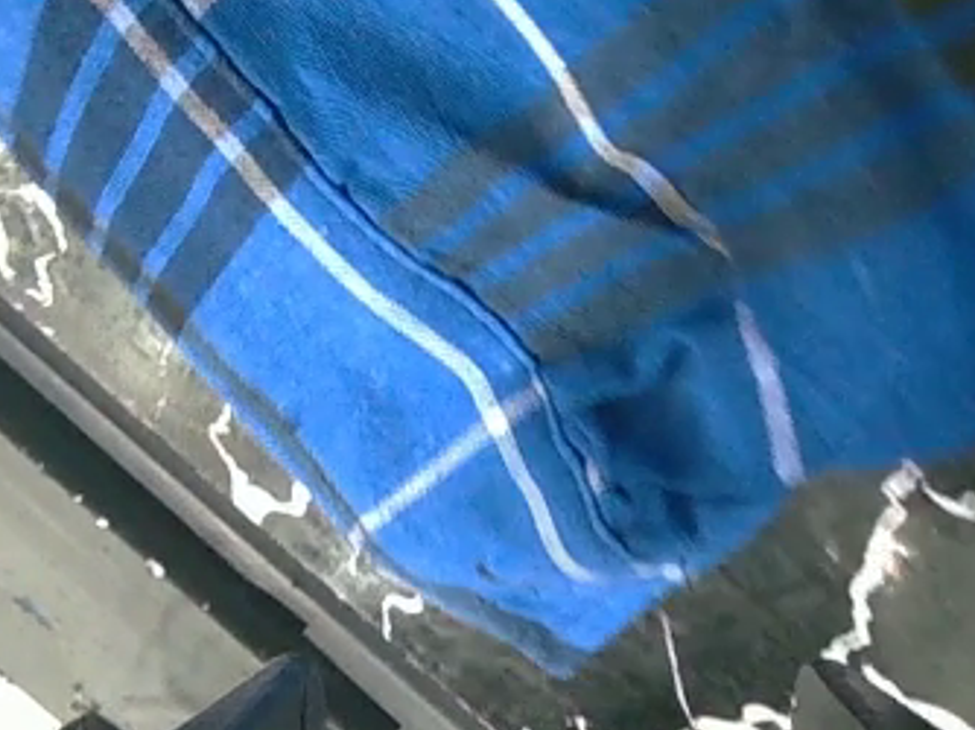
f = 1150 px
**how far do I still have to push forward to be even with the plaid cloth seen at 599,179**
Approximately 1.6 inches.

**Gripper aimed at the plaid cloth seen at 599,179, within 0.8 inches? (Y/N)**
N.

